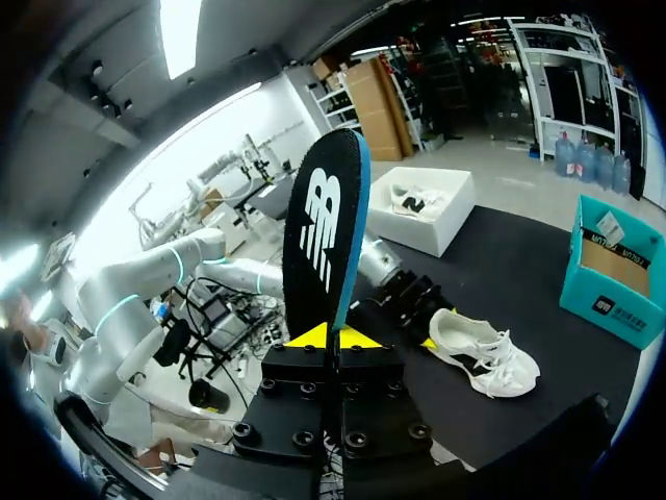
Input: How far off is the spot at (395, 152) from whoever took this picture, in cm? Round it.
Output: The spot at (395, 152) lies at roughly 329 cm from the camera.
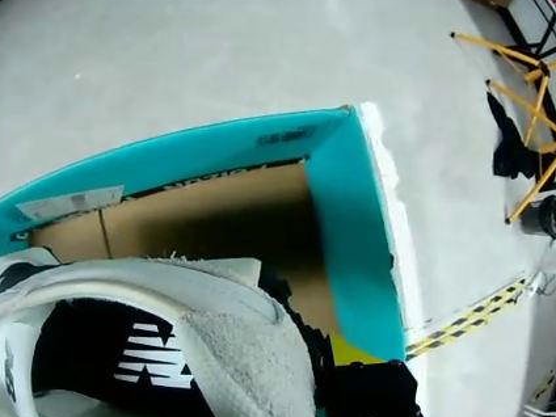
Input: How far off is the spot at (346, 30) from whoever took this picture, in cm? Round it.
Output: The spot at (346, 30) lies at roughly 124 cm from the camera.
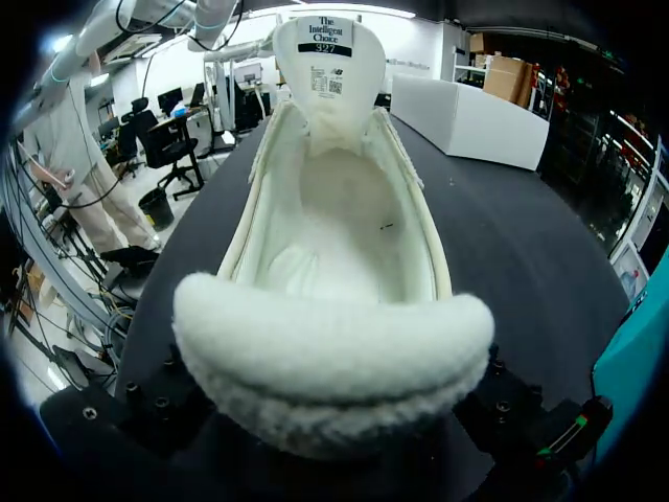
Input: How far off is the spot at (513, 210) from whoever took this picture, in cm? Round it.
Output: The spot at (513, 210) lies at roughly 23 cm from the camera.
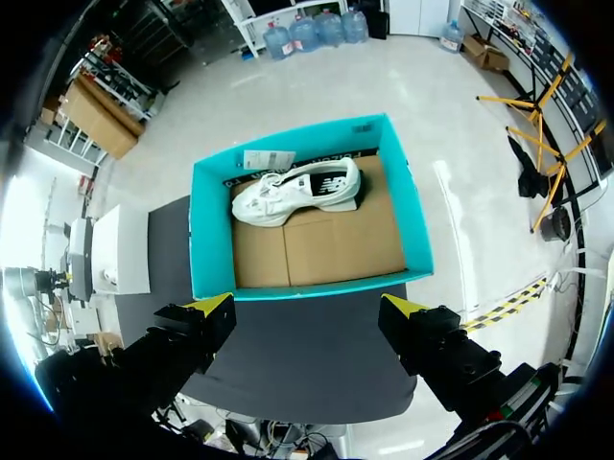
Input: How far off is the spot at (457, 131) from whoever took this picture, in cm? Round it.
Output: The spot at (457, 131) lies at roughly 115 cm from the camera.
